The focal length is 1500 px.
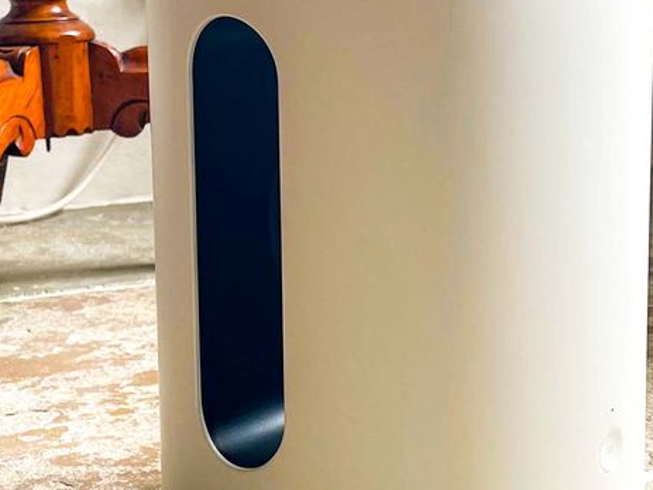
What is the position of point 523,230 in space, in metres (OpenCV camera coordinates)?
(0.11, -0.01, 0.79)

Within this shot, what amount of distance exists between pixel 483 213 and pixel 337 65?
0.11 m

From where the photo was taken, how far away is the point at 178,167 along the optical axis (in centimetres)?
85

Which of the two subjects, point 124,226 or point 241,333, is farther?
point 124,226

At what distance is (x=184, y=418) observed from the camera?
0.88m

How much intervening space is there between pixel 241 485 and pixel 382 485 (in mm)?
87

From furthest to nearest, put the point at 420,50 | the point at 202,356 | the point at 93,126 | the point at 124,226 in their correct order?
the point at 124,226 → the point at 93,126 → the point at 202,356 → the point at 420,50

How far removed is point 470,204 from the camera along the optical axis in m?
0.78

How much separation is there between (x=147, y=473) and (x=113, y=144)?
1.09 m

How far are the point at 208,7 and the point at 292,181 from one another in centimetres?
11

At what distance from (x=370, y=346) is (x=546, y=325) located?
0.32ft

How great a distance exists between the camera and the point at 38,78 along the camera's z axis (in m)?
1.59

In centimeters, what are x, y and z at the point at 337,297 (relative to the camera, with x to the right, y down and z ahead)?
(1, 3, 79)

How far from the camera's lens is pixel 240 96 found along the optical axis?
3.17 ft

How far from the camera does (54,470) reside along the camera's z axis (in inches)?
42.7

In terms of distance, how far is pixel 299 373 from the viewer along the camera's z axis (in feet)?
2.65

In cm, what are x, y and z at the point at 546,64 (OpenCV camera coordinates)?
(12, -10, 78)

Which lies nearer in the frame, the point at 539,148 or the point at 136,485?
the point at 539,148

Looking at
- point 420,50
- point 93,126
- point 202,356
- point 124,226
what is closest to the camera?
point 420,50

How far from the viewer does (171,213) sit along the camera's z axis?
86 cm

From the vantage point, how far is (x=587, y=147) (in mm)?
807

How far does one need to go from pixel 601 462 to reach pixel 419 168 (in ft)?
0.68

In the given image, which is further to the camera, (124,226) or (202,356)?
(124,226)
